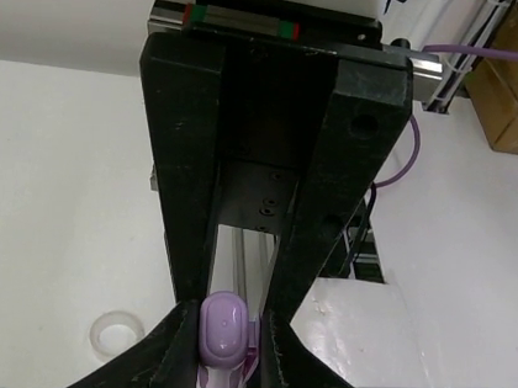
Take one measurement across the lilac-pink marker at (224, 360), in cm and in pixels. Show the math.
Actual size: about 1.2 cm
Endpoints: (201, 360), (244, 360)
Apparent size = 244 - 201 = 43 px
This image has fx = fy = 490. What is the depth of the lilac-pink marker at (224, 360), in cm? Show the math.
Depth = focal length * actual size / apparent size = 490 * 1.2 / 43 = 13.7 cm
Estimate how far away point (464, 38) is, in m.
0.726
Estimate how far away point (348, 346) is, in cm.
52.8
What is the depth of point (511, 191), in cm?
73.7
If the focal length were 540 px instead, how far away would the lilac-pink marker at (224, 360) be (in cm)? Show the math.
Depth = focal length * actual size / apparent size = 540 * 1.2 / 43 = 15.1 cm
